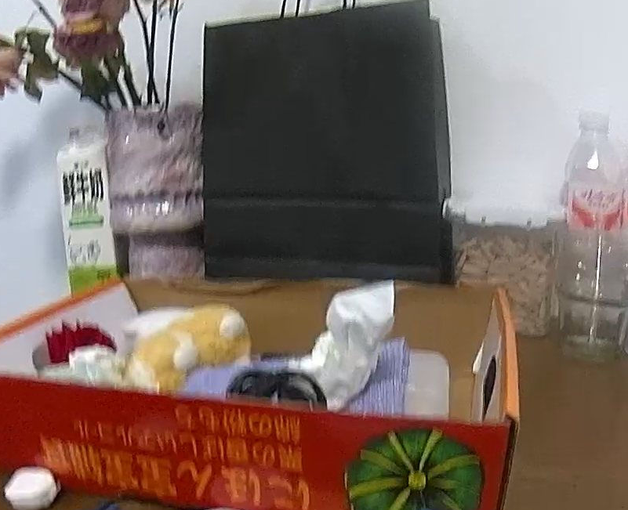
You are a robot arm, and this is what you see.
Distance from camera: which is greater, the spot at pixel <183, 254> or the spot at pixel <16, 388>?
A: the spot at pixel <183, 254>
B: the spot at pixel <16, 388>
A
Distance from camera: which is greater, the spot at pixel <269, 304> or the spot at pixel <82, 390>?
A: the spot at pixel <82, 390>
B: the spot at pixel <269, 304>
B
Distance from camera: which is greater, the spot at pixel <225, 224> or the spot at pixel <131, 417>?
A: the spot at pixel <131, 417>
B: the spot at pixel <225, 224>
B
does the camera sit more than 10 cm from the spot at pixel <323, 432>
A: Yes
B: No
A
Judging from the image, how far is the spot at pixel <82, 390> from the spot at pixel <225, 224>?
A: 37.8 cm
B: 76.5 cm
A
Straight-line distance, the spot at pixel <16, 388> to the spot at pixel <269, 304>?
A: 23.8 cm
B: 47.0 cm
A
